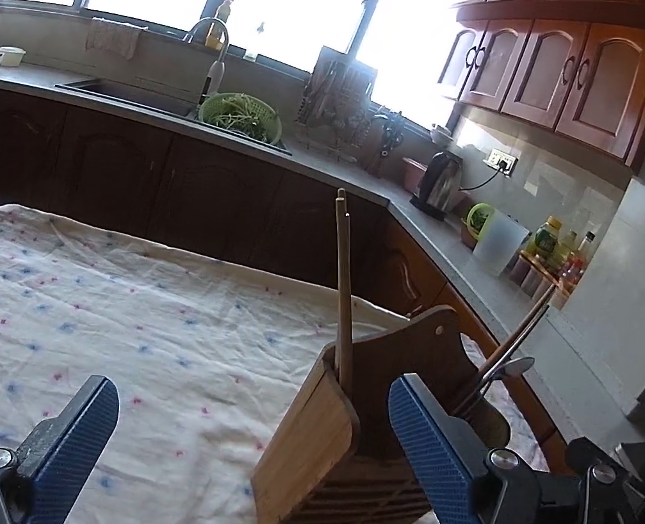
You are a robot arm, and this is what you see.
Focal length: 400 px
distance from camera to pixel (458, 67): 1.552 m.
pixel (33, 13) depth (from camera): 1.136 m.
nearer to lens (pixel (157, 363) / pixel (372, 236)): Pixel (157, 363).
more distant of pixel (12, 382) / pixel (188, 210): Pixel (188, 210).
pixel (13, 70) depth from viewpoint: 0.976 m.
